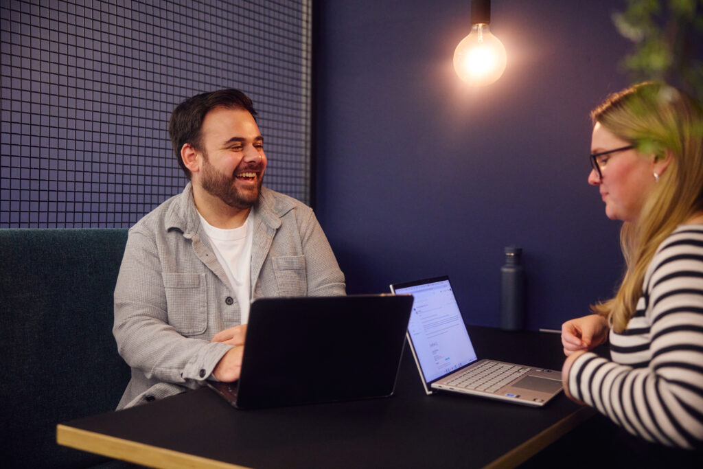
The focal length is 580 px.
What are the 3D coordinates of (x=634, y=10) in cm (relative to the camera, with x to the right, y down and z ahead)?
(19, -15, 39)

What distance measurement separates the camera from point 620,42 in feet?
6.58

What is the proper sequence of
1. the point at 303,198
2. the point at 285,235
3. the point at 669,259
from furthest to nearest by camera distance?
the point at 303,198 > the point at 285,235 > the point at 669,259

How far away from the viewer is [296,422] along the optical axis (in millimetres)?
1024

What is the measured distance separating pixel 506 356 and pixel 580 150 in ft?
2.85

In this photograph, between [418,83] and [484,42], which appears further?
[418,83]

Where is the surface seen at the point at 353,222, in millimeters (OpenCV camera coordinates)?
(8, -57, 2678)

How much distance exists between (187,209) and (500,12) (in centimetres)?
140

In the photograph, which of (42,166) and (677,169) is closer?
(677,169)

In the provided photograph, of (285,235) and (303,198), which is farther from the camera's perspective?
(303,198)

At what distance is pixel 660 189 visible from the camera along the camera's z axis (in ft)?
3.47

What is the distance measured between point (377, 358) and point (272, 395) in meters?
0.21

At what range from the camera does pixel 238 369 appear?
121 centimetres

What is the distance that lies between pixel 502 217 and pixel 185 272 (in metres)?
1.24

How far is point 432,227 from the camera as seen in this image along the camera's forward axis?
245cm

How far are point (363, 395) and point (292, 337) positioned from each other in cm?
25

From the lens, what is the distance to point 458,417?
1.09 metres

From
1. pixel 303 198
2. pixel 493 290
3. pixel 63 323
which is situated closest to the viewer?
pixel 63 323

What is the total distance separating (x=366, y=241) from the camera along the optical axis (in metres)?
2.63

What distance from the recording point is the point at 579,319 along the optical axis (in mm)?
1458

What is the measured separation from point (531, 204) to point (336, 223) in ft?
3.02

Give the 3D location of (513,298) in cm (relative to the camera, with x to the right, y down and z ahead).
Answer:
(60, 24, 214)

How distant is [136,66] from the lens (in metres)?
2.22
